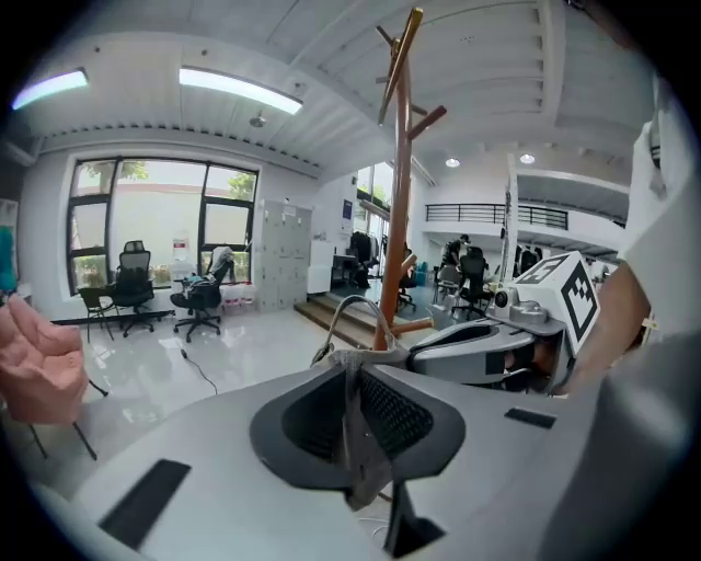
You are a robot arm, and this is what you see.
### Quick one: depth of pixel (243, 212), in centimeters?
Approximately 277 cm.

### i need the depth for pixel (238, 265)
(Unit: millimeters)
Depth: 2911 mm.

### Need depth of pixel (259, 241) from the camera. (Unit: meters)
The depth is 2.53 m.

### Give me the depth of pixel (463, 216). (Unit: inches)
Estimated at 228 in.

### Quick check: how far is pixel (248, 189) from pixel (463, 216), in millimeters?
About 7429 mm apart.

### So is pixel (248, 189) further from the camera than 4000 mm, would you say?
No.

